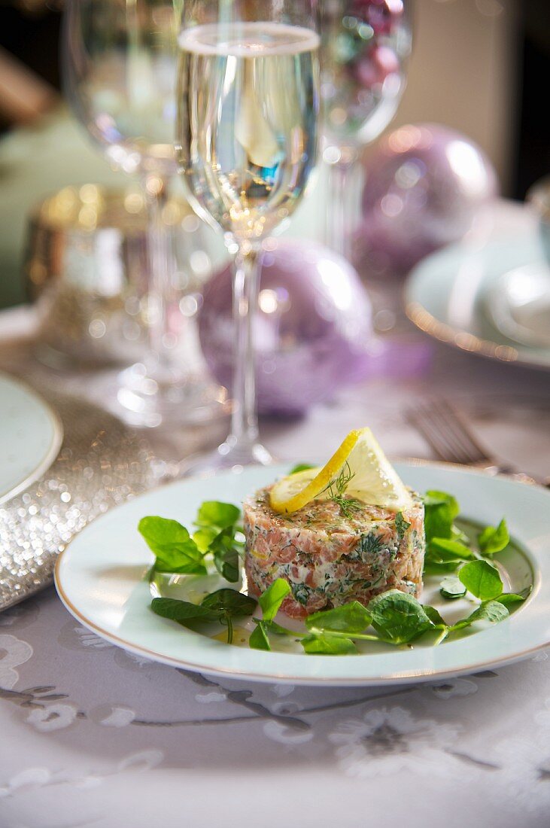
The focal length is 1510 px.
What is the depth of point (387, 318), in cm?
101.3
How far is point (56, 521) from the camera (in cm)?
69.0
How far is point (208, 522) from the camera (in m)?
0.683
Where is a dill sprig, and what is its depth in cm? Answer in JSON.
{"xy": [341, 491], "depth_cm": 64.4}
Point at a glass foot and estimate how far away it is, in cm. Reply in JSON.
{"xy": [168, 399], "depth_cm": 88.3}
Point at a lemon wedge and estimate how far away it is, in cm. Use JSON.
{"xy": [356, 468], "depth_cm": 64.3}
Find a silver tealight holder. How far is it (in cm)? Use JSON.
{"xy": [106, 272], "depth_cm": 91.9}
